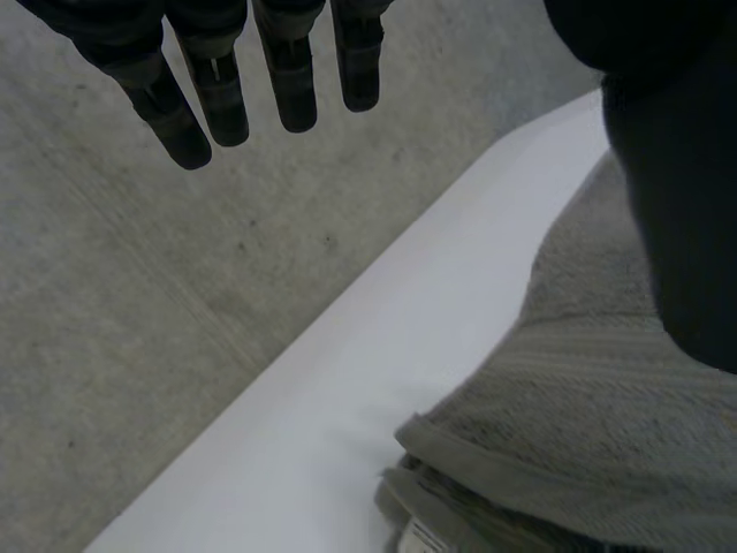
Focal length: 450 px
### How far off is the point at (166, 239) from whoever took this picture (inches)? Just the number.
23.2

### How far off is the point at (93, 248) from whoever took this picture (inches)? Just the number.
21.6

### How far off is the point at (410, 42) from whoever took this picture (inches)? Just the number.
32.3

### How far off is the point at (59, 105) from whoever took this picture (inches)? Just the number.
21.4

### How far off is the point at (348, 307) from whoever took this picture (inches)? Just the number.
24.1

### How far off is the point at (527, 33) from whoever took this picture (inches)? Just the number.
38.9

